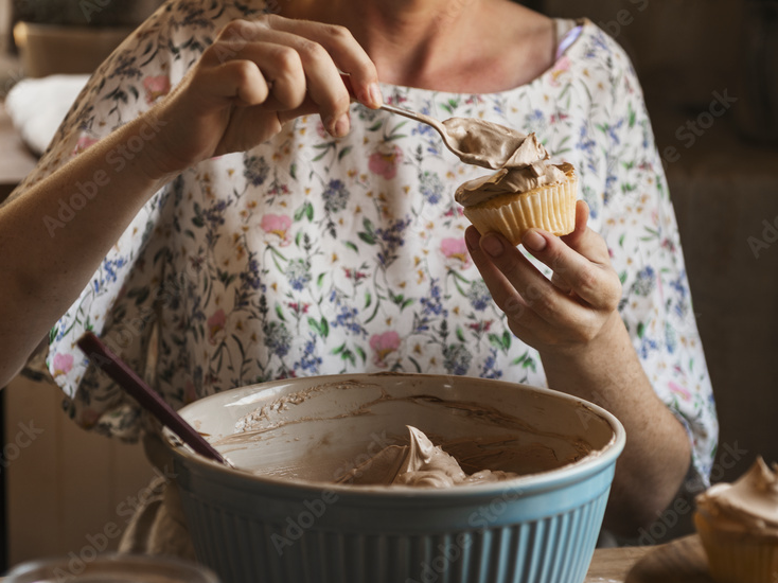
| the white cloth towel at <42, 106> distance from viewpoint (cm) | 186.3 |
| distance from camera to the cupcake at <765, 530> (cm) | 85.4 |
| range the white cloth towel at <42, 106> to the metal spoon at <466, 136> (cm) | 87.2 |
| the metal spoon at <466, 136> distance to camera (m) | 1.127 |
